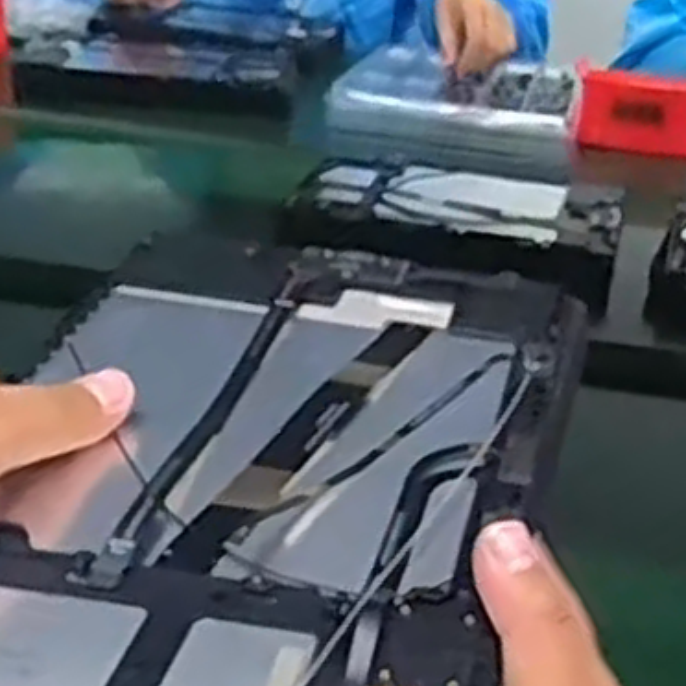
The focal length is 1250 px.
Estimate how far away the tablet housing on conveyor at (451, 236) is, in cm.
92.6
